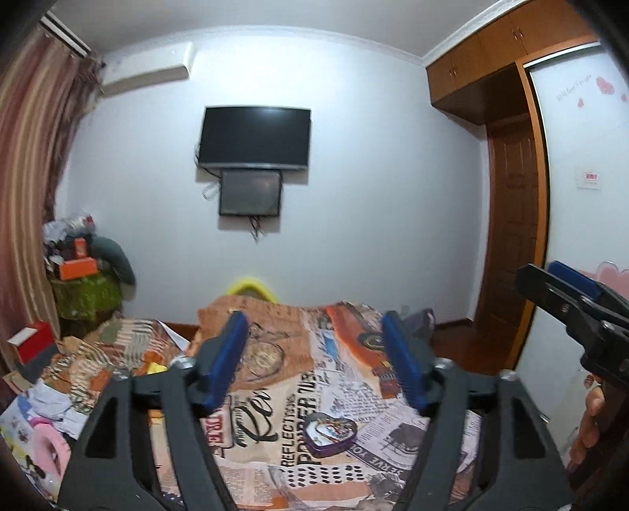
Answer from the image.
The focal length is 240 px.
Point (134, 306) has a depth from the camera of 144cm.
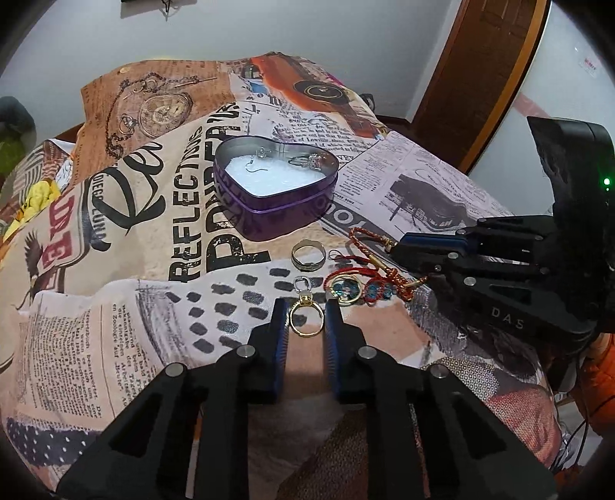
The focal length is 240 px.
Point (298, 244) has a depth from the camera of 15cm.
